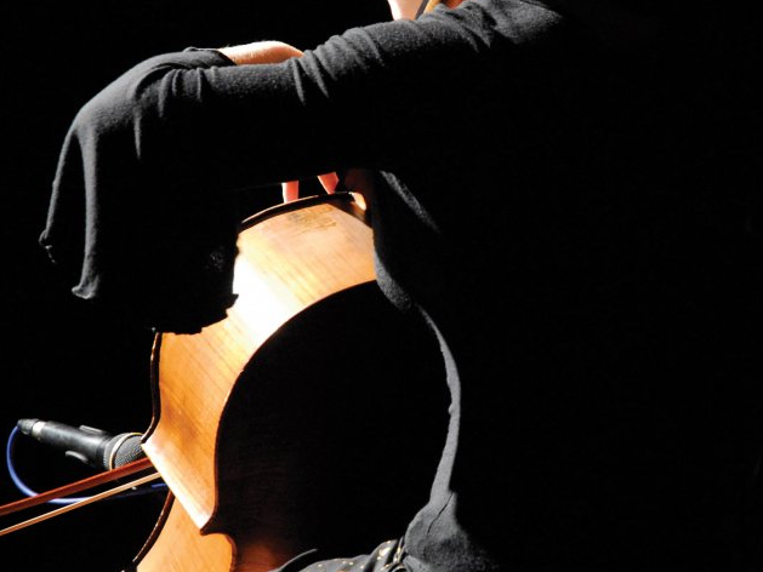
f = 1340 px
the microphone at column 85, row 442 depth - 133 centimeters
